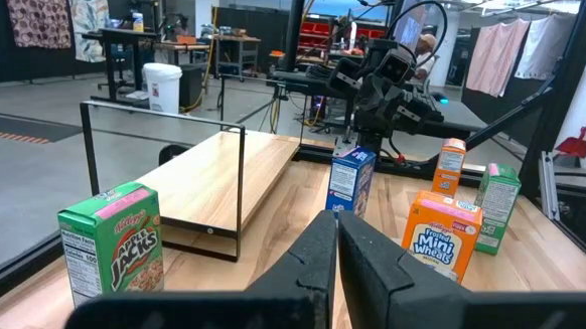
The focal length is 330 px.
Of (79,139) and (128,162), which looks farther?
(79,139)

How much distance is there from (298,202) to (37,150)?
3.127m

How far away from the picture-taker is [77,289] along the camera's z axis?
29.0cm

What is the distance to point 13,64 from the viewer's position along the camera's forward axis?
4.532 meters

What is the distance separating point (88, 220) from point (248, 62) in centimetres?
505.6

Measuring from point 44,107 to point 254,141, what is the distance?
168.14 inches

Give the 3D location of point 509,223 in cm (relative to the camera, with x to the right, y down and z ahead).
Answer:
(39.5, 10.8, 57.3)

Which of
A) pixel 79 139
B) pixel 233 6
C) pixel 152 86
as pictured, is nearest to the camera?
pixel 79 139

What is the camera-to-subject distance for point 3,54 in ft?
14.481

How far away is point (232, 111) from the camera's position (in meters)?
4.130

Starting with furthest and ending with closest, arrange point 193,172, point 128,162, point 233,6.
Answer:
point 233,6
point 193,172
point 128,162

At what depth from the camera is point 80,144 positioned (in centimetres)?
304.0

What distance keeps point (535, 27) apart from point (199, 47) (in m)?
4.100

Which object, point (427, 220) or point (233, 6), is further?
point (233, 6)

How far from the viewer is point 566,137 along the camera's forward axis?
67.2 cm

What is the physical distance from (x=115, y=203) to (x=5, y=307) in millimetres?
169

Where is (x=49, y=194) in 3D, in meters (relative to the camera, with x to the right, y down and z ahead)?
(-1.595, 0.199, 2.188)

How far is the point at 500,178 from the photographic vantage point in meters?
0.446

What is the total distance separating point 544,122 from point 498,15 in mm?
4553

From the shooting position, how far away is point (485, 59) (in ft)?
14.191

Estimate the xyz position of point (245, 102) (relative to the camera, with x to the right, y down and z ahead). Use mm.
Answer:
(-670, -878, 4637)

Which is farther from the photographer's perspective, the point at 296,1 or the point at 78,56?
the point at 78,56

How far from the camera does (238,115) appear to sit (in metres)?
4.017
